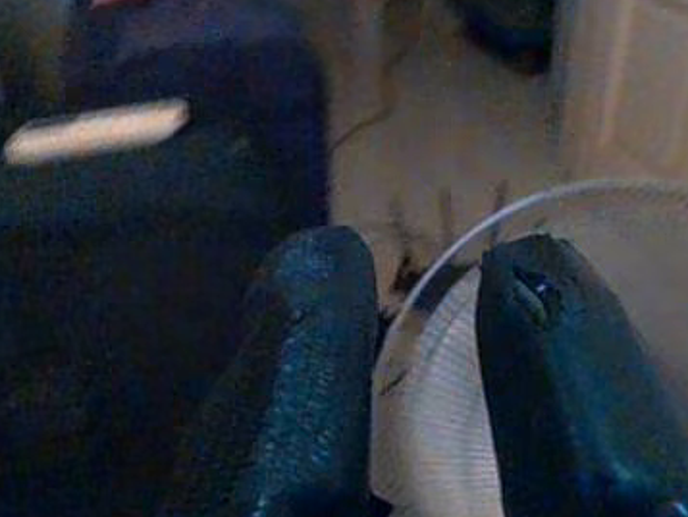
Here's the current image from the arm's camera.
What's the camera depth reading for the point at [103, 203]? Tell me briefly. Approximately 52.7 cm.
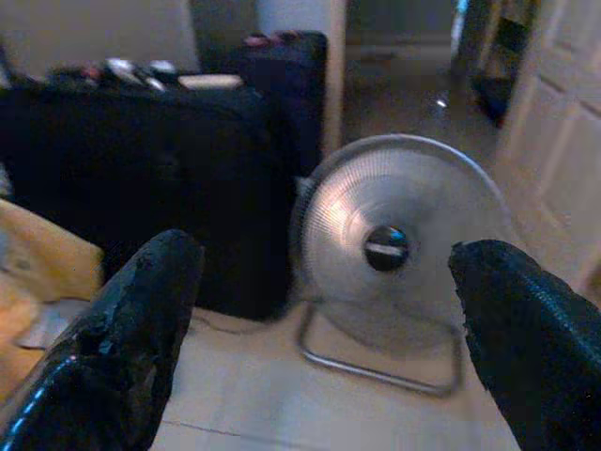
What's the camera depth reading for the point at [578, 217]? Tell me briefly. Approximately 99.0 cm.
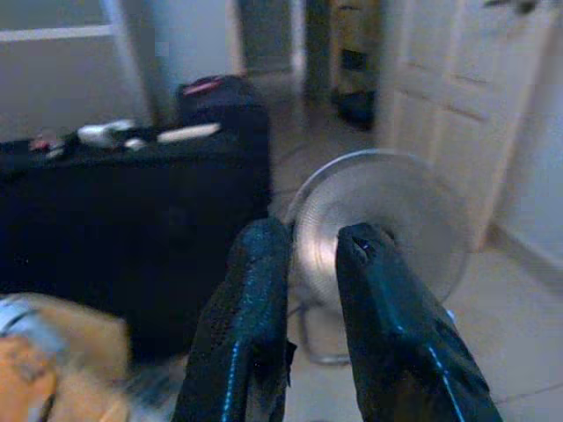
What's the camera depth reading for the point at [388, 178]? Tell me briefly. Approximately 87.2 cm.
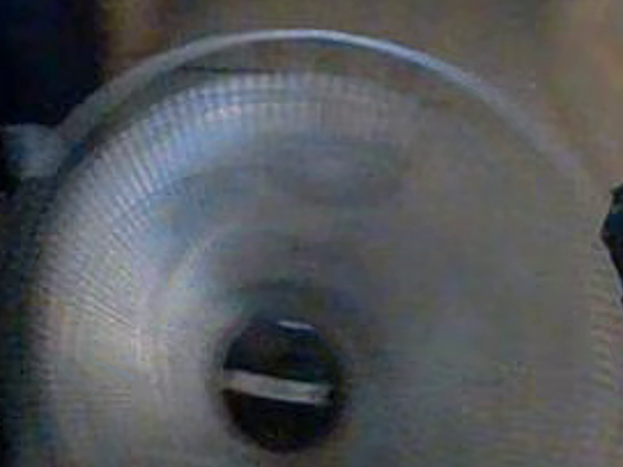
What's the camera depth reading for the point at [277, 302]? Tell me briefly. Approximately 61.7 cm.
